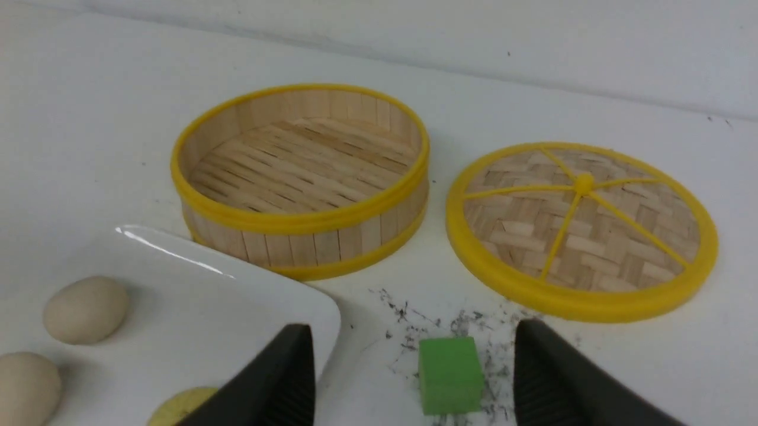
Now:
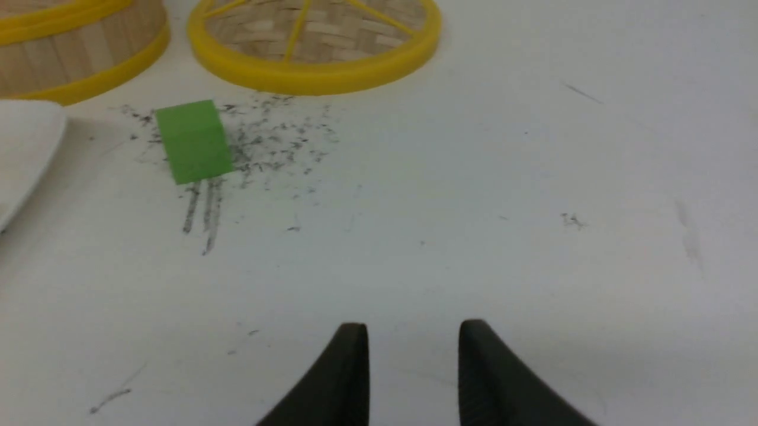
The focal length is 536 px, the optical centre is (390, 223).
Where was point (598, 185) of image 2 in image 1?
out of view
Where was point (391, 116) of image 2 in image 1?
[650, 371]
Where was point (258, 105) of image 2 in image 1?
[506, 320]
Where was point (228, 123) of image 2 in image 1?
[476, 339]
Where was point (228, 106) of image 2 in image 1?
[477, 315]
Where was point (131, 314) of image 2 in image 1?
out of view
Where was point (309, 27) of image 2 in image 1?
[571, 242]
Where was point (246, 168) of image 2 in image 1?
[491, 410]
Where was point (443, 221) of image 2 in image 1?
out of view
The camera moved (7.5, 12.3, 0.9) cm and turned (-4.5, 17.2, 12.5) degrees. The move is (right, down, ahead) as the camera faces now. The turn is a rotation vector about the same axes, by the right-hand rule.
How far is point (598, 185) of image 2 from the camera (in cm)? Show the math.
Same point in image 1: out of view, so can't triangulate
Estimated depth: about 35.0 cm
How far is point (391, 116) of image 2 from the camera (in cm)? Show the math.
Same point in image 1: (650, 371)
Lens distortion: small
With the camera's turn undone = (650, 371) rotated by (4.5, -17.2, -12.5) degrees = (489, 278)
Shift in y = 278 - 116 = 162 px
Pixels from centre = 278 - 223 = 55 px
Depth = (focal length * move down - pixels from centre * move ahead) / shift = (536 * 12.3 - 55 * 0.9) / 162 = (6592.8 - 49.5) / 162 = 6543.3 / 162 = 40.4 cm
